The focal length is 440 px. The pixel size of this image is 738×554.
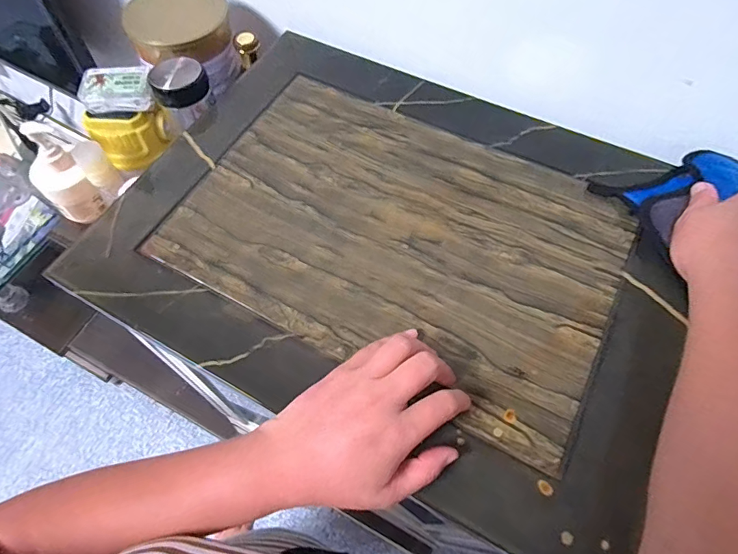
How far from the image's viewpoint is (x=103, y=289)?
1.327 ft

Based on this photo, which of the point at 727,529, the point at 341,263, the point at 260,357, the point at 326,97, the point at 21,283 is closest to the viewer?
the point at 727,529

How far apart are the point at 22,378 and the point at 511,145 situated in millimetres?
1709

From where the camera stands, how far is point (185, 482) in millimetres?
308

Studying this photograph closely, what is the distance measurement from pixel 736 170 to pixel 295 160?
445 mm

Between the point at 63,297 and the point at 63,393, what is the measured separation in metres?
0.37

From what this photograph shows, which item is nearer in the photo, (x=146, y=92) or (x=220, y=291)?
(x=220, y=291)

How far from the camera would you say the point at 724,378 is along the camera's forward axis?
31.9 cm

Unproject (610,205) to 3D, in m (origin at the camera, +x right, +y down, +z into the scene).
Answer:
(0.244, -0.071, 0.470)

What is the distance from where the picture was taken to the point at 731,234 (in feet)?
1.28

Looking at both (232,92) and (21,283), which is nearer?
(232,92)

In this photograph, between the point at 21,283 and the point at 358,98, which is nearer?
the point at 358,98

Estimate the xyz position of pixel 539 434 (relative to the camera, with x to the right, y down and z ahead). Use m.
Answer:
(0.135, 0.126, 0.357)

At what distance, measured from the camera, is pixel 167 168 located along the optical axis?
1.533 feet

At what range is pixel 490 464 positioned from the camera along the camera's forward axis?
0.34 m

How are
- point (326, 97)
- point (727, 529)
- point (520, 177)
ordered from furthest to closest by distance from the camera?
point (326, 97) > point (520, 177) > point (727, 529)

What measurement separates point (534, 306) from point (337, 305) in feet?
0.59

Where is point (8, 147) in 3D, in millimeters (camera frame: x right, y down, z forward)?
(-1021, -366, 1208)

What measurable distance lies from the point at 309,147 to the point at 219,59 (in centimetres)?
20.1

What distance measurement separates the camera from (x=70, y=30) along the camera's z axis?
2.335ft

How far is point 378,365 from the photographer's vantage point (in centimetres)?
33.2

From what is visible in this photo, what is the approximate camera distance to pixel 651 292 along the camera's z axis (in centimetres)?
41.6

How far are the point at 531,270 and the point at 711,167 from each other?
0.21 meters
